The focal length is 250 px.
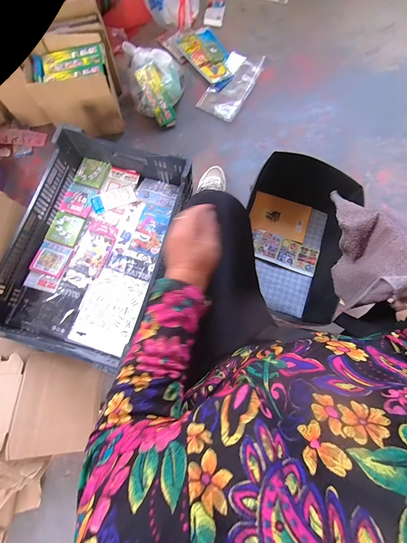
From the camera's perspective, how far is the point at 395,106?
0.984 m

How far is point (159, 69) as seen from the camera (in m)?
0.870

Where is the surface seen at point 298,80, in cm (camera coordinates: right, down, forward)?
(39.4, -79.2, 103.6)

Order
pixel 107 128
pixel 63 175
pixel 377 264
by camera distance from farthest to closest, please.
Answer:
1. pixel 107 128
2. pixel 63 175
3. pixel 377 264

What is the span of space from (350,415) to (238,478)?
8.9cm

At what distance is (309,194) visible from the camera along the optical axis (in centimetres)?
83.2

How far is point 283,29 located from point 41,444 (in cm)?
176.2

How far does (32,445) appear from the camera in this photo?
1.946 ft

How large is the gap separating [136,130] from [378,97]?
977 mm

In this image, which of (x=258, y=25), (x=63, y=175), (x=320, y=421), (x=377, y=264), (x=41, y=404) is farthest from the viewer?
(x=258, y=25)

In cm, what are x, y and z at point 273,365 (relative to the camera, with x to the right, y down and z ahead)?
(6.3, 8.4, 22.4)

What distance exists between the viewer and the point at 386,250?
1.234 ft

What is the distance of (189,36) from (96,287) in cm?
111.4

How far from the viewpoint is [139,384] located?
28.7 centimetres

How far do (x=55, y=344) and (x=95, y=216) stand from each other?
1.294ft

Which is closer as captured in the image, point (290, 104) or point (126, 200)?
point (126, 200)

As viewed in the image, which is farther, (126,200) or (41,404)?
(126,200)

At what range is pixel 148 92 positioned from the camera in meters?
0.911

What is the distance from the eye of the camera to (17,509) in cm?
64.1

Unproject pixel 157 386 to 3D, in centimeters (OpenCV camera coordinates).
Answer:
(-5.4, 13.5, 29.3)

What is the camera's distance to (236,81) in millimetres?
1038

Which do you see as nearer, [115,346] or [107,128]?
[115,346]

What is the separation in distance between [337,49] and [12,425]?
185.2 centimetres
